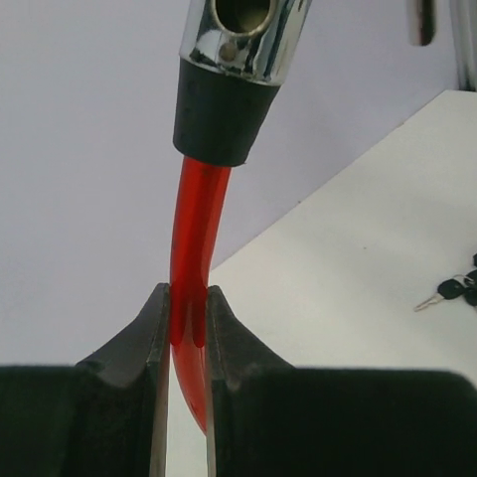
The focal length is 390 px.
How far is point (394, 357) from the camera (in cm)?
39.8
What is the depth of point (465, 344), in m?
0.37
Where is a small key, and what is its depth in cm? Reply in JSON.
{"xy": [450, 288], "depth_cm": 41.1}
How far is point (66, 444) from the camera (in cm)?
3.4
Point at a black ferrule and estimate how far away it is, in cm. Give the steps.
Location: (221, 108)
Opposite edges: (205, 162), (229, 76)
Apparent size = √((229 - 205)² + (162 - 76)²) = 89 px
Actual size ≈ 2.1 cm
Distance from the camera = focal length × actual size / apparent size = 390 × 2.1 / 89 = 9.2 cm
